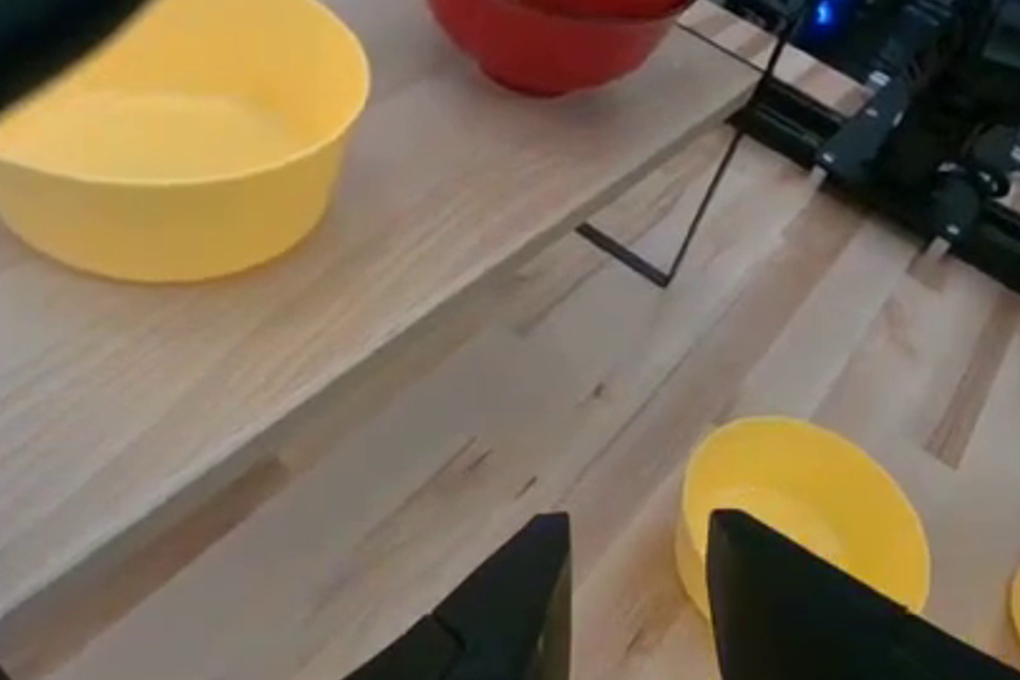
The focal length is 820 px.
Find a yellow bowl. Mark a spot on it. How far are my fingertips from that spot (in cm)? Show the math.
Where the fingertips would meet: at (647, 553), depth ≈ 11.0 cm
Yellow bowl: at (154, 212), depth ≈ 21.0 cm
Ahead = object depth − fingertip depth = 21.0 − 11.0 = 10.0 cm
Right of the fingertips ≈ -11.8 cm
Down from the fingertips ≈ -7.0 cm
Straight-line distance = √(ahead² + right² + down²) = √(10.0² + (-11.8)² + (-7.0)²) = 17.0 cm
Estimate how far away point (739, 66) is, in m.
0.42
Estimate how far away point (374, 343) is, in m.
0.24
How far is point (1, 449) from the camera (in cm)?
19.1
